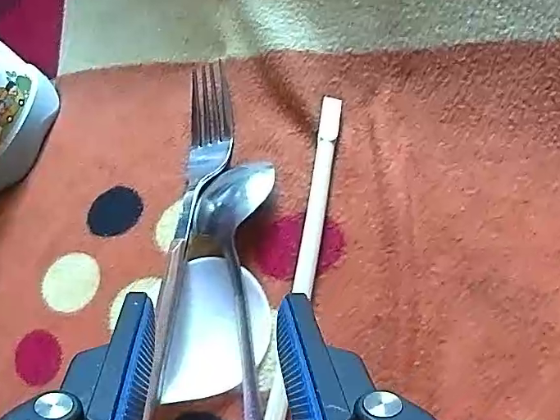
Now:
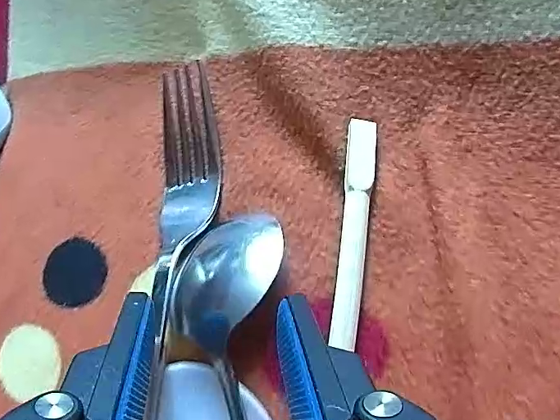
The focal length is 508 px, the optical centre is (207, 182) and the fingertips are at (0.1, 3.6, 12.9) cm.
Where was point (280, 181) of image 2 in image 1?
[274, 140]
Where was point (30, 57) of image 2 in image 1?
[81, 57]
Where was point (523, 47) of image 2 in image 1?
[442, 50]
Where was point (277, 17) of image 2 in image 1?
[278, 31]
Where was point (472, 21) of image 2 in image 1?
[409, 34]
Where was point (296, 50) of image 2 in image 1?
[290, 53]
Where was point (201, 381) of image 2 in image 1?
[213, 269]
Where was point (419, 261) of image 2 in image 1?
[365, 186]
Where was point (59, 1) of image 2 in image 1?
[108, 13]
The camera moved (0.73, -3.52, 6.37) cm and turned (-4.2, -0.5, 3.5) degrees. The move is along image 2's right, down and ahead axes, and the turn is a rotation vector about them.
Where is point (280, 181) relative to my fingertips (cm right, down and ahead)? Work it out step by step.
Same point in image 1: (274, 140)
Lens distortion: small
Corrected for the turn = (274, 140) rotated by (4.2, 0.5, -3.5) degrees = (275, 98)
Disparity in y = 98 − 181 = -83 px
Pixels from centre = 98 − 182 = -84 px
Depth = (focal length × move down − pixels from centre × move ahead) / disparity = (508 × (-3.52) − (-84) × 6.37) / (-83) = (-1788.16 − (-535.08)) / (-83) = -1253.08 / (-83) = 15.1 cm
Right of the camera = (x − centre x) × depth / focal length = (280 − 207) × 15.1 / 508 = 2.2 cm
Down from the camera = (y − centre y) × depth / focal length = (181 − 182) × 15.1 / 508 = 0.0 cm
From the fingertips = (right, down, depth) − fingertips = (2.2, 0.0, 15.1) − (0.1, 3.6, 12.9) = (2.1, -3.6, 2.2) cm
Between the fingers? no
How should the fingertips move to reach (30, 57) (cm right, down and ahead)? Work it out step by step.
Same point in image 1: (81, 57)
Lens distortion: too large to triangulate
Depth ≈ 26.0 cm
Right of the camera ≈ -9.7 cm
Down from the camera ≈ -6.8 cm
From the fingertips = (right, down, depth) − fingertips = (-9.7, -6.8, 26.0) − (0.1, 3.6, 12.9) = (-9.8, -10.4, 13.1) cm
Between the fingers? no
